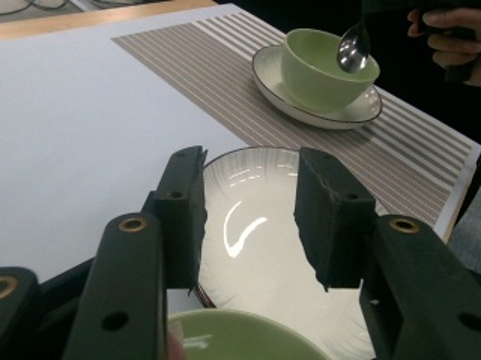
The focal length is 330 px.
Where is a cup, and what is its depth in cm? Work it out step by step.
Location: (323, 87)
Opposite edges: (282, 49), (358, 95)
Apparent size = sqrt((358 - 282)^2 + (95 - 49)^2) = 89 px
Physical size ≈ 10.5 cm
Distance = focal length * physical size / apparent size = 330 * 10.5 / 89 = 38.9 cm
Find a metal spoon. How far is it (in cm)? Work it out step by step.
Location: (352, 54)
Opposite edges: (341, 38), (369, 47)
Apparent size = sqrt((369 - 341)^2 + (47 - 38)^2) = 29 px
Physical size ≈ 3.1 cm
Distance = focal length * physical size / apparent size = 330 * 3.1 / 29 = 35.3 cm
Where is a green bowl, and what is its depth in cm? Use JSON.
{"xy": [226, 333], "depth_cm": 14.1}
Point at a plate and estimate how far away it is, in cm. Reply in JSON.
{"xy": [361, 111], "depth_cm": 42.1}
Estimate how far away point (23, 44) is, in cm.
38.8
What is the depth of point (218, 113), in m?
0.383
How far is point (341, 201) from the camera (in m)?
0.078
